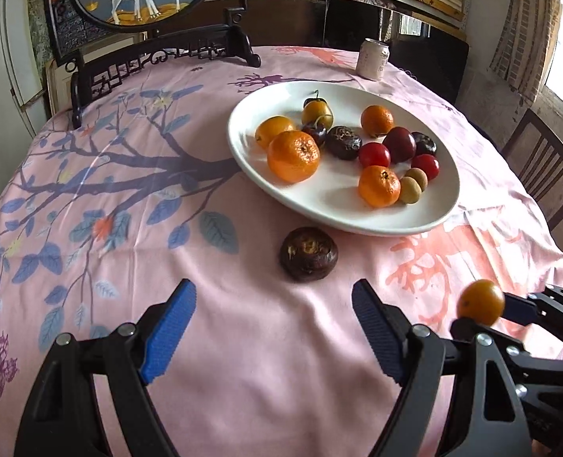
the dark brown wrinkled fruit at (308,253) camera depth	16.0 centimeters
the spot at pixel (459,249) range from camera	19.2 centimeters
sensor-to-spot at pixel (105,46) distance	66.6 centimeters
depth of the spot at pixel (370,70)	41.1 centimeters
